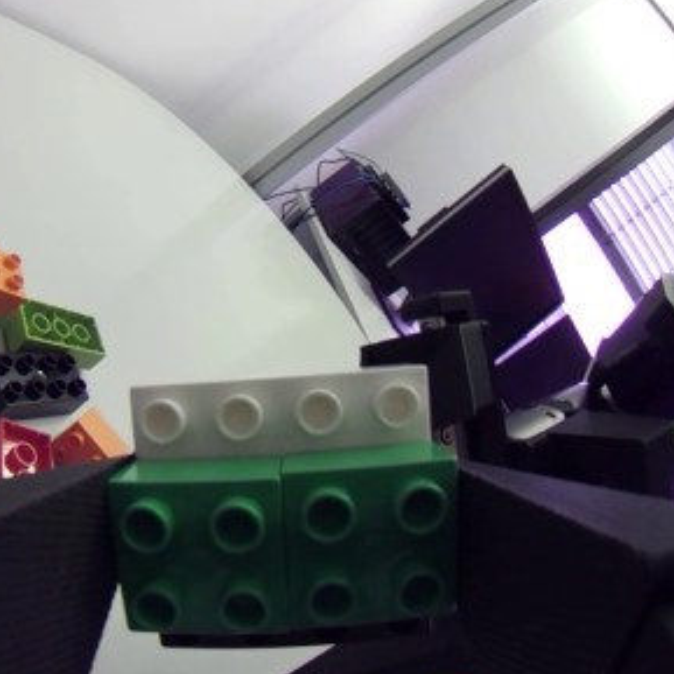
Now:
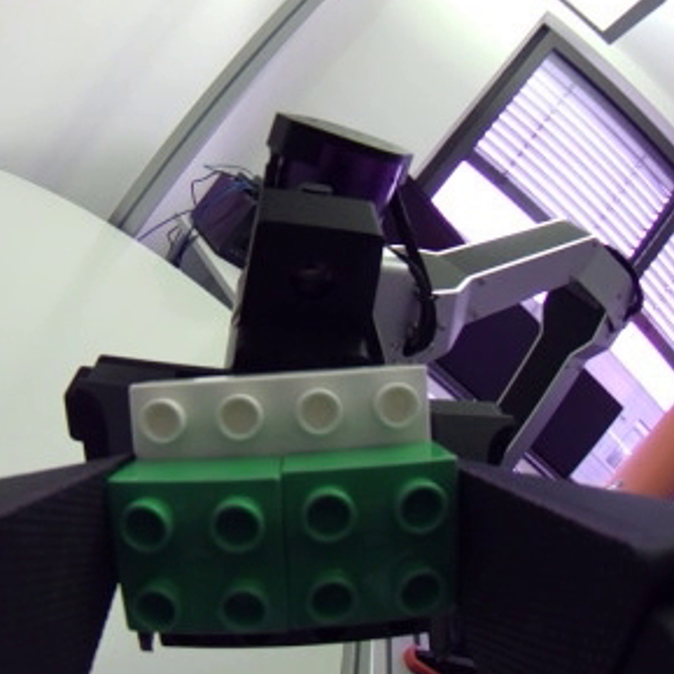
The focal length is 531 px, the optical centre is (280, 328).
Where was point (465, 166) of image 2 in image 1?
[576, 218]
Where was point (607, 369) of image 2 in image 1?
hidden
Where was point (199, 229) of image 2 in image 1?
[316, 209]
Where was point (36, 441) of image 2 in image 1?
[174, 374]
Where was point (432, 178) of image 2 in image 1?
[544, 220]
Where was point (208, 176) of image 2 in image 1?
[338, 160]
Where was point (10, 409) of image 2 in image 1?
[154, 335]
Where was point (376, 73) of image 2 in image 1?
[517, 103]
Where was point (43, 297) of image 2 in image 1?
[188, 233]
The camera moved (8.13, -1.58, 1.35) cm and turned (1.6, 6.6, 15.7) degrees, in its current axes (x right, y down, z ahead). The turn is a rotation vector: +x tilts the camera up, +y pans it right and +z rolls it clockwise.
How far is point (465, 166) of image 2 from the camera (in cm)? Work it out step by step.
Same point in image 1: (576, 218)
Lens distortion: too large to triangulate
Estimated depth ~ 240.0 cm
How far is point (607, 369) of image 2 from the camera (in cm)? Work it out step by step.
Same point in image 1: hidden, so can't triangulate
Estimated depth ~ 236.2 cm
